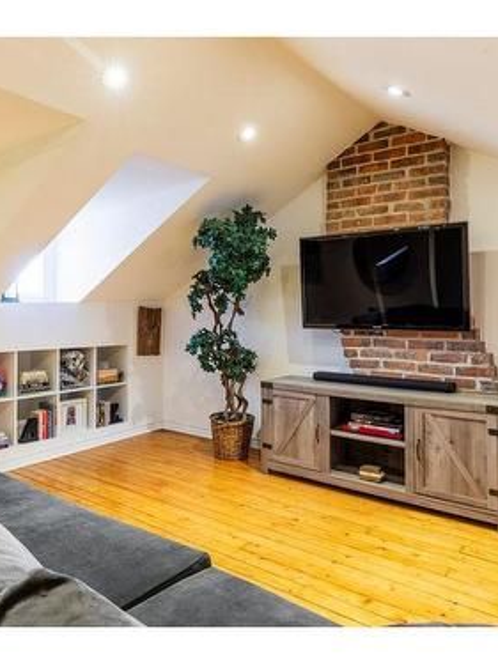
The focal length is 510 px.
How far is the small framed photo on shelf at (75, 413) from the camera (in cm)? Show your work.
Opposite edges: (74, 399), (73, 432)
Actual span ≈ 28.1 cm
Span in the image = sqrt((74 - 73)^2 + (432 - 399)^2) = 33 px
Depth = focal length * actual span / span in the image = 510 * 28.1 / 33 = 434.3 cm
